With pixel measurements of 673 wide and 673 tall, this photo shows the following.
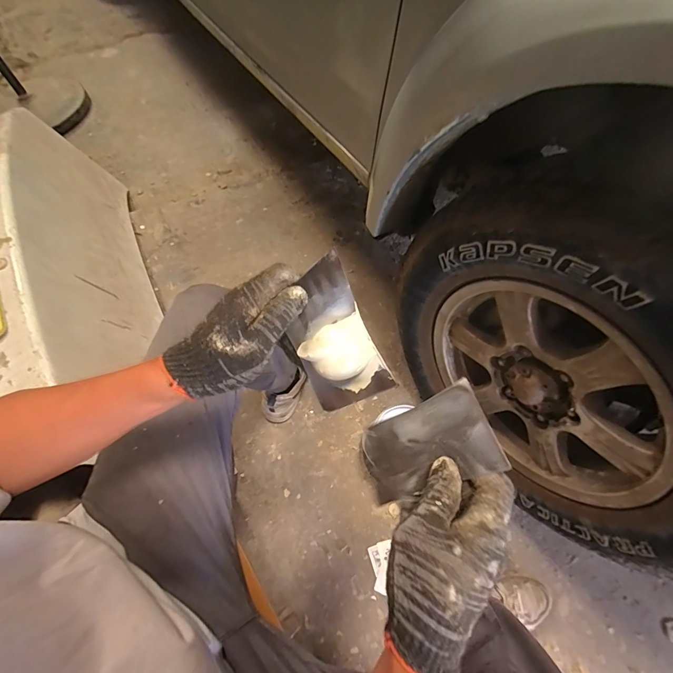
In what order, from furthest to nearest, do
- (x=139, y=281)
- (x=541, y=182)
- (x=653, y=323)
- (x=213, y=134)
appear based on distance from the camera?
(x=213, y=134)
(x=139, y=281)
(x=541, y=182)
(x=653, y=323)

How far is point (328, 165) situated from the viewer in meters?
1.28

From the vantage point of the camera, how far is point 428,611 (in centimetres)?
22.9

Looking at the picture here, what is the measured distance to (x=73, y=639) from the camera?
26.7cm

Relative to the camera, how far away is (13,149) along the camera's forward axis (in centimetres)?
69.5

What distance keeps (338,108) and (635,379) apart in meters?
1.19

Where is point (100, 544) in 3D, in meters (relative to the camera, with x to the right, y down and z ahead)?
(-0.221, 0.194, 0.333)

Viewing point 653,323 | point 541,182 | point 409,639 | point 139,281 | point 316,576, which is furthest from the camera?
point 139,281

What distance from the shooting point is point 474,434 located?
27.7cm

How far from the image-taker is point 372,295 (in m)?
1.10

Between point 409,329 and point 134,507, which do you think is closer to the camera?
point 134,507

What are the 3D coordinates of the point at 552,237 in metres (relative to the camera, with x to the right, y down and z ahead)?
(0.257, -0.118, 0.425)

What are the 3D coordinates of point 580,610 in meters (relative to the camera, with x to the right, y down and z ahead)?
(0.519, 0.582, 0.757)

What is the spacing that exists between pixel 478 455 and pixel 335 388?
0.13 metres

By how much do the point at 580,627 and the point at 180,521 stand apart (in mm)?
857

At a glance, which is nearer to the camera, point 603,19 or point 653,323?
point 603,19

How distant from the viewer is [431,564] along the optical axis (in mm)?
237

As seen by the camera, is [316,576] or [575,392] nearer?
[575,392]

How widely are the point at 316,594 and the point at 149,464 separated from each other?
0.53 meters

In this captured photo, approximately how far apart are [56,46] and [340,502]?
5.837ft

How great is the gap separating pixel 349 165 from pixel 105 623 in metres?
0.86

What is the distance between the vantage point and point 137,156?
4.133ft

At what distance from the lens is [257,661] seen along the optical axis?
13.87 inches
